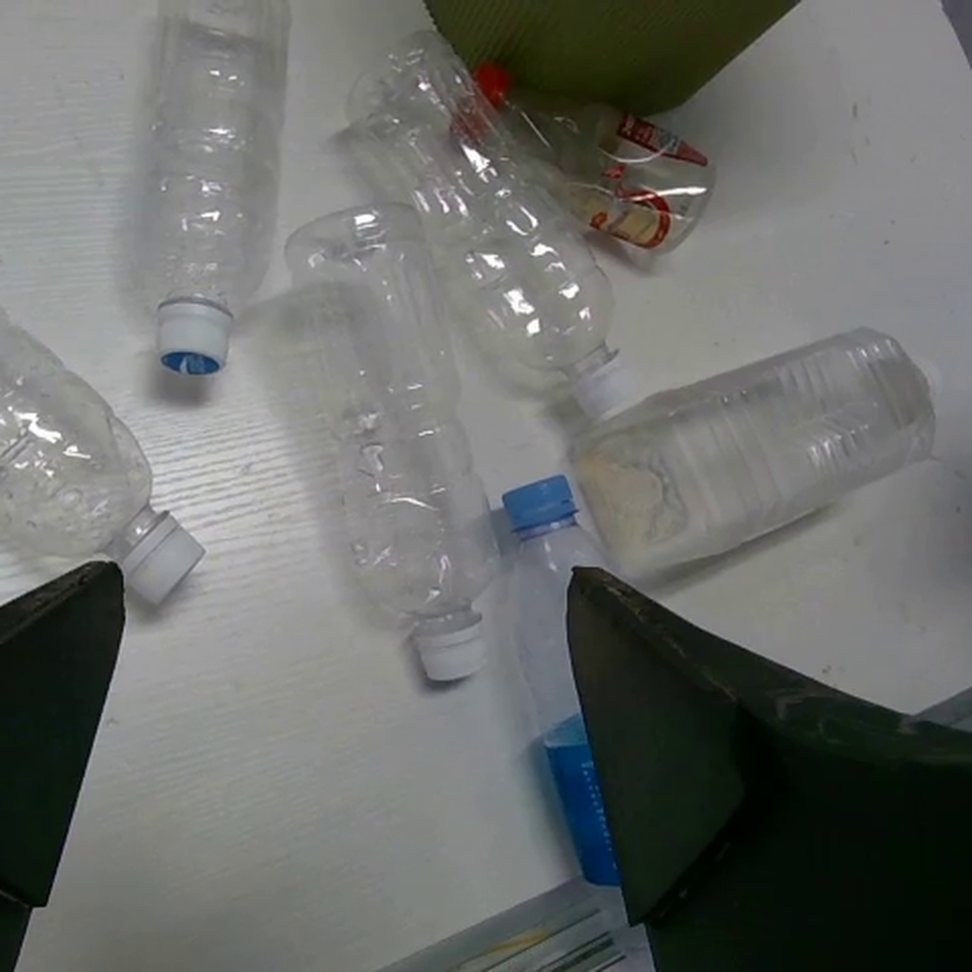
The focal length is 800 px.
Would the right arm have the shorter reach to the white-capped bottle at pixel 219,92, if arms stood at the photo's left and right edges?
No
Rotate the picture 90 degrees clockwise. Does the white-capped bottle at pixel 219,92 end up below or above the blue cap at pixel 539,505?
Above
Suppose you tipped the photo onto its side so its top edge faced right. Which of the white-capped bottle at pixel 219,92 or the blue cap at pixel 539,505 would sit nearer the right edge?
The white-capped bottle
